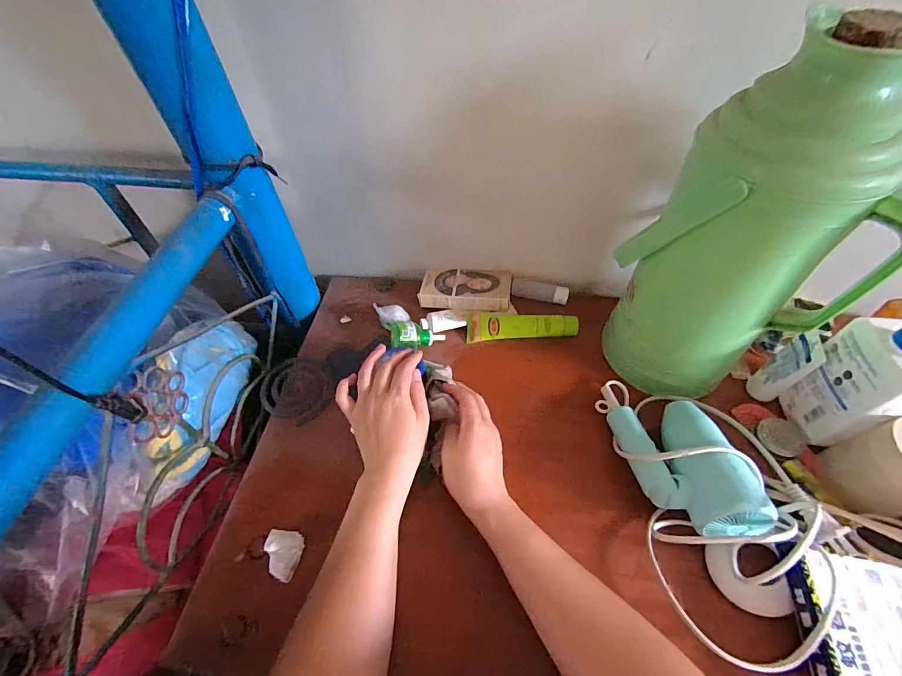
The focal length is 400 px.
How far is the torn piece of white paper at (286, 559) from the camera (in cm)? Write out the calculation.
Endpoints: (283, 530), (283, 583)
True span ≈ 5.4 cm
Apparent span = 583 - 530 = 53 px
Distance from the camera = focal length · true span / apparent span = 400 · 5.4 / 53 = 40.8 cm
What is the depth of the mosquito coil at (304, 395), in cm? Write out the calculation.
Endpoints: (266, 391), (333, 391)
True span ≈ 9.2 cm
Apparent span = 333 - 266 = 67 px
Distance from the camera = focal length · true span / apparent span = 400 · 9.2 / 67 = 54.9 cm
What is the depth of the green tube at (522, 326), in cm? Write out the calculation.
Endpoints: (466, 328), (579, 321)
True span ≈ 16.0 cm
Apparent span = √((579 - 466)² + (328 - 321)²) = 113 px
Distance from the camera = focal length · true span / apparent span = 400 · 16.0 / 113 = 56.6 cm
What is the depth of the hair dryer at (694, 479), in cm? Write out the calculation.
Endpoints: (629, 406), (744, 537)
True span ≈ 18.1 cm
Apparent span = √((744 - 629)² + (537 - 406)²) = 174 px
Distance from the camera = focal length · true span / apparent span = 400 · 18.1 / 174 = 41.6 cm
